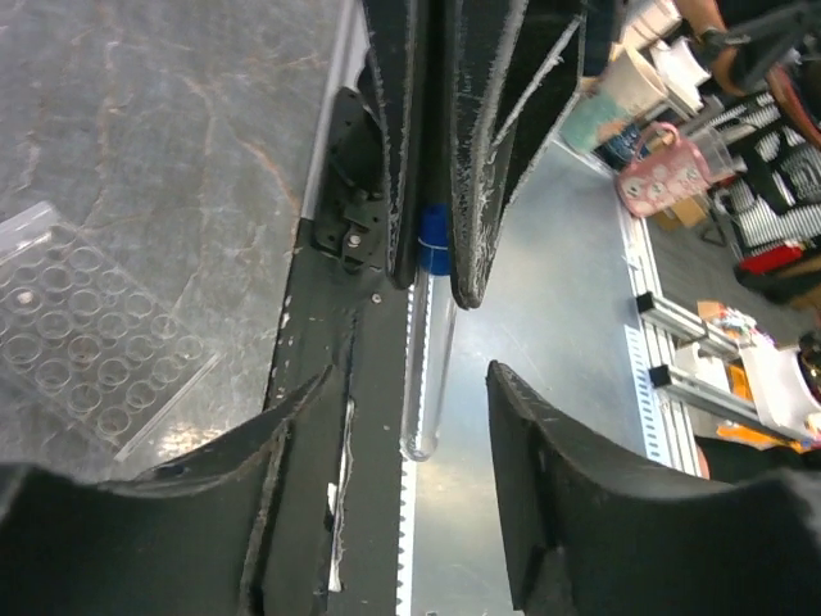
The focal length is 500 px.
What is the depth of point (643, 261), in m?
0.799
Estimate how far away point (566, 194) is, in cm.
72.4
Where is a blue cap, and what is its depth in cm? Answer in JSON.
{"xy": [434, 257], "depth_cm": 12.5}
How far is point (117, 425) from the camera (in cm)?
29.1
